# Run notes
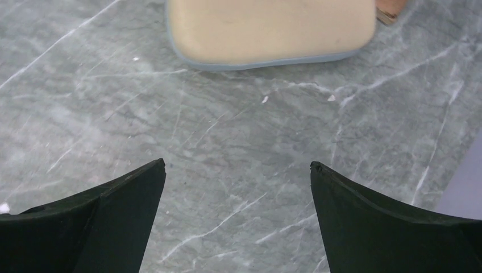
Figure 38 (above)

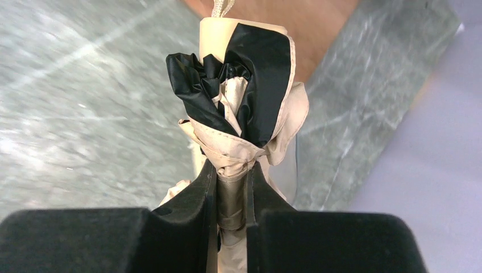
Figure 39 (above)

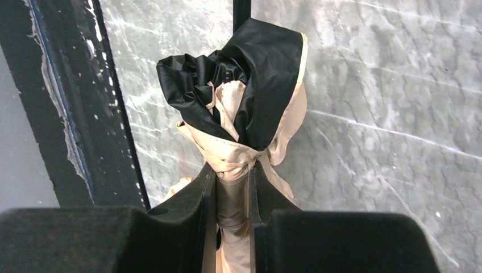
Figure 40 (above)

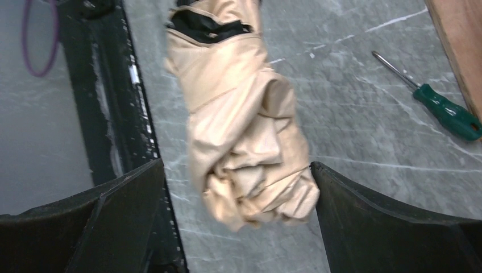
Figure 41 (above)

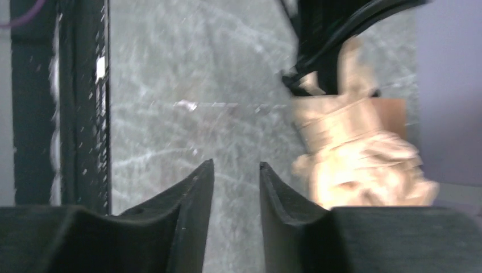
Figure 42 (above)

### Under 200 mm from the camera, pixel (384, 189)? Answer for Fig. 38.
No

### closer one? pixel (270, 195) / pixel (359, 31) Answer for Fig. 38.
Pixel (359, 31)

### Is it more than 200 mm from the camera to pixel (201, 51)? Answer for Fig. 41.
No

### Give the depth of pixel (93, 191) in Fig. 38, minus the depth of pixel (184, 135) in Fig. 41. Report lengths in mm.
-276 mm

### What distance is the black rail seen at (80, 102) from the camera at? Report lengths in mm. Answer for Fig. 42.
379 mm

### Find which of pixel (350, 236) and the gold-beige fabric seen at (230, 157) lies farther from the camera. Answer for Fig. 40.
The gold-beige fabric seen at (230, 157)

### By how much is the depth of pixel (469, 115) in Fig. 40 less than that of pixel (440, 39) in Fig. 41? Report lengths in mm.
155 mm

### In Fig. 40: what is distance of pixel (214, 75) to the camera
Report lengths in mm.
112 mm

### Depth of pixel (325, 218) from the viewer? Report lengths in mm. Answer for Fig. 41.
119 mm

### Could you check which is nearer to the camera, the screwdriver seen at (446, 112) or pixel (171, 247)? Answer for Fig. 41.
The screwdriver seen at (446, 112)

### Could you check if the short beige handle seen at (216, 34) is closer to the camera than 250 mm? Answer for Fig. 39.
Yes

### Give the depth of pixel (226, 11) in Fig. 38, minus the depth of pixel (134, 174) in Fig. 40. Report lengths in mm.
-60 mm

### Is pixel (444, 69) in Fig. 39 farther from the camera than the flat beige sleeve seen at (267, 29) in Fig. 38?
Yes

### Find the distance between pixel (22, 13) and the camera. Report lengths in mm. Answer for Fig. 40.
225 mm

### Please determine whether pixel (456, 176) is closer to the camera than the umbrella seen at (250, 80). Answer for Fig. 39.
No

